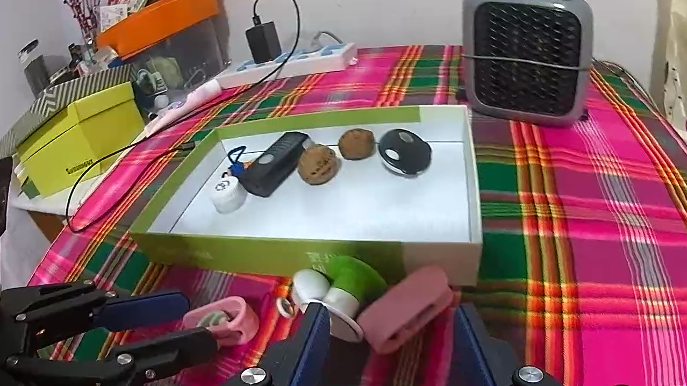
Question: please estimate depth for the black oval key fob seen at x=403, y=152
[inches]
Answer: 9.4

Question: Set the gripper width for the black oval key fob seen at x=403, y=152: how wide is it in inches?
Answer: 1.6

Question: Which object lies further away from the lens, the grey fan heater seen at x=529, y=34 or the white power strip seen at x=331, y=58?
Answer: white power strip

